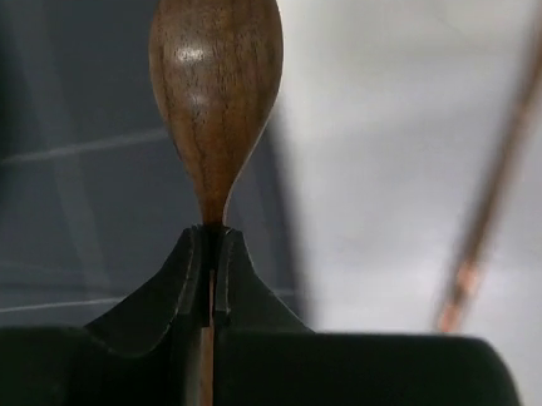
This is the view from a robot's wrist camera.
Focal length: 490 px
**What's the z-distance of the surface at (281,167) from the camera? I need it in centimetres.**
23.4

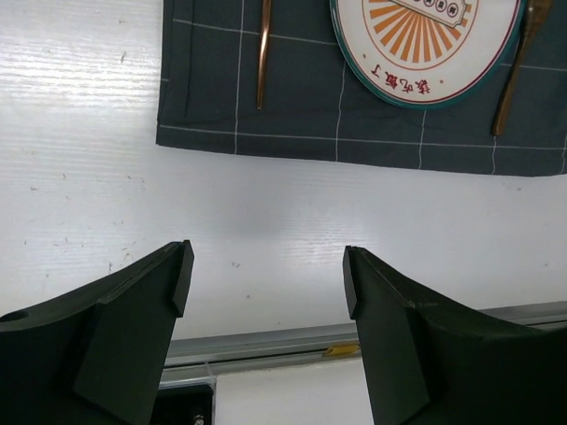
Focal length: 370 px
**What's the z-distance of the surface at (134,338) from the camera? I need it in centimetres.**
10.2

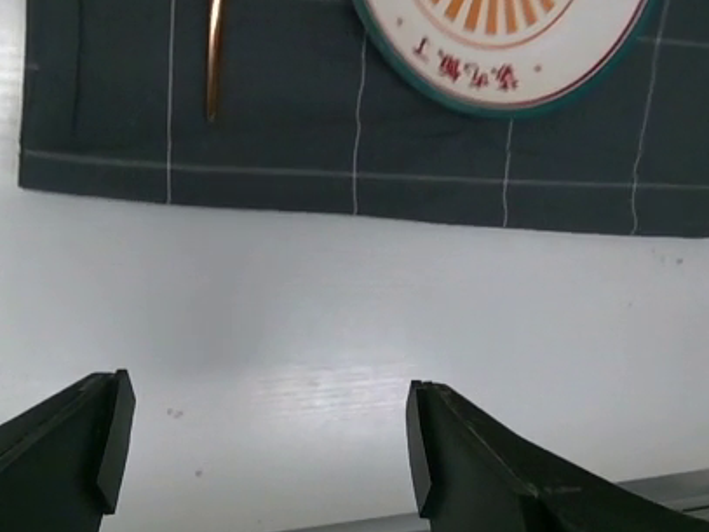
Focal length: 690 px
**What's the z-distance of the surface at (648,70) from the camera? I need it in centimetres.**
43.9

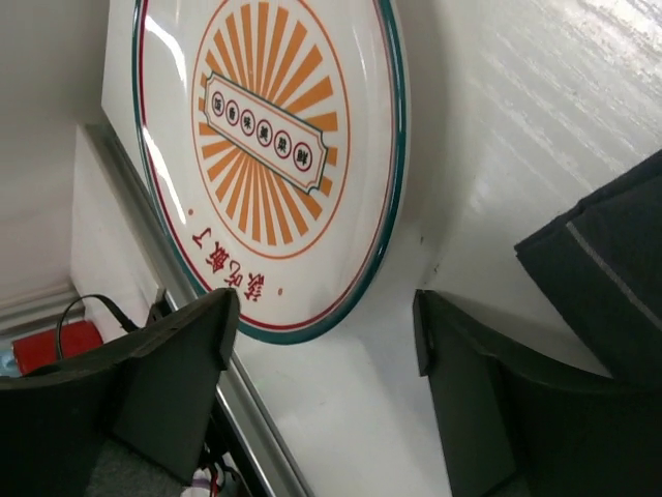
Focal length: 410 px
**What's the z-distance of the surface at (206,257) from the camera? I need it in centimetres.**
24.2

